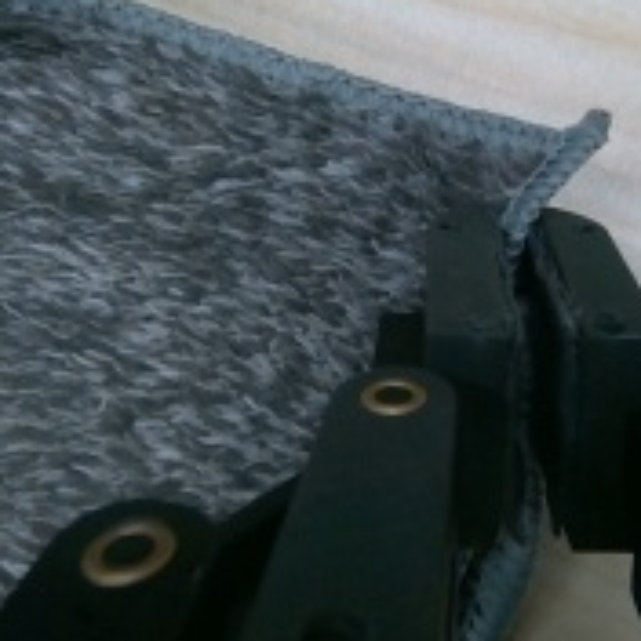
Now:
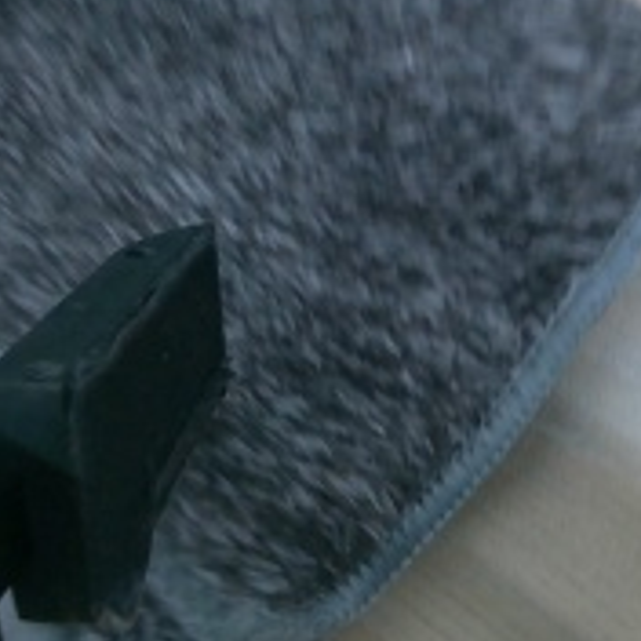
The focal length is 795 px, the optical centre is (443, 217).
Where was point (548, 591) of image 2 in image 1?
out of view
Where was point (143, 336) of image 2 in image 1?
on the gripper
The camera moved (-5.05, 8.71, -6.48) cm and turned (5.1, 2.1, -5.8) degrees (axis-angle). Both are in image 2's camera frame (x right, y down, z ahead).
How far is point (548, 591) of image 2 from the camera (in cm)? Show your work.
Same point in image 1: out of view, so can't triangulate
Depth ≈ 11.9 cm
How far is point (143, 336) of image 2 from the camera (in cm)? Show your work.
Same point in image 1: it moves with the camera, so can't triangulate
Depth ≈ 7.2 cm
